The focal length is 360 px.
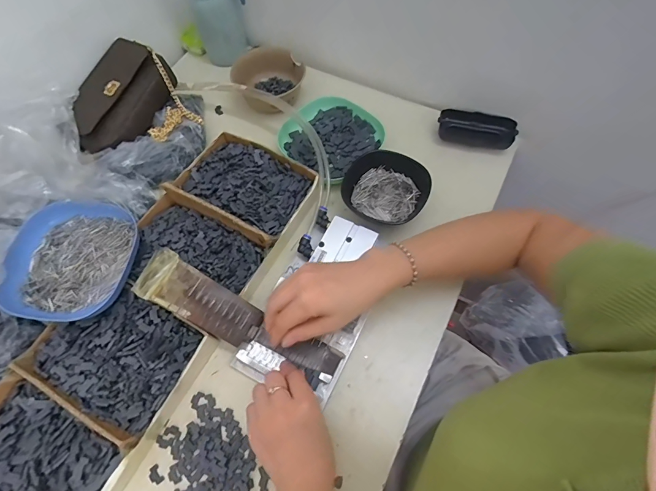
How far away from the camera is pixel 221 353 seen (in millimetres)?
425

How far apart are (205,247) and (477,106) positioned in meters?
0.425

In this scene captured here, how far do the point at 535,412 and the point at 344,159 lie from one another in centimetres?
38.6

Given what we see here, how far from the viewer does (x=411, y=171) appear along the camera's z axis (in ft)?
1.584

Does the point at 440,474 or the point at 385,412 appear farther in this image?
the point at 385,412

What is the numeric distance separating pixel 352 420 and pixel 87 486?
0.267 meters

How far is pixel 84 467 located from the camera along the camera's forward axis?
0.358 m

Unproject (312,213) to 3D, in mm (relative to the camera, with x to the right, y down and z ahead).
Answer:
(-20, -42, 469)

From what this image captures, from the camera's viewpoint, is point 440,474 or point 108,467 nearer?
point 440,474

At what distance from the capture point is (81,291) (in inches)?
16.18

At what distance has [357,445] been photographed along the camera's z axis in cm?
38.1

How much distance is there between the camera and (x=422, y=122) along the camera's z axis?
54.8 centimetres

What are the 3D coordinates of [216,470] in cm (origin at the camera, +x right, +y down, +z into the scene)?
(-11.4, 23.0, 36.8)

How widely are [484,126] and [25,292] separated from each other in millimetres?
634

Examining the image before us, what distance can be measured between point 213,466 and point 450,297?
30.9 centimetres

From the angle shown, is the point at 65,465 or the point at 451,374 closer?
the point at 65,465

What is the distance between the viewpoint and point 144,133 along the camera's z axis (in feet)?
1.719

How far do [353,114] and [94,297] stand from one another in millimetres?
429

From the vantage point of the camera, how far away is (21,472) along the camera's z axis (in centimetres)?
35.4

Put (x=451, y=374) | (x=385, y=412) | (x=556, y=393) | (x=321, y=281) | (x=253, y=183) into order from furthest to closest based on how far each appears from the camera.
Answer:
(x=451, y=374) > (x=253, y=183) > (x=385, y=412) > (x=321, y=281) > (x=556, y=393)

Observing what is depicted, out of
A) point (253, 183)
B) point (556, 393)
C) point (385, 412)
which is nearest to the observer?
point (556, 393)

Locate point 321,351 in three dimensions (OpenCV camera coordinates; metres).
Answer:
(-0.007, 0.119, 0.401)

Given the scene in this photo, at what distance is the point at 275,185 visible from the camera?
0.494 meters
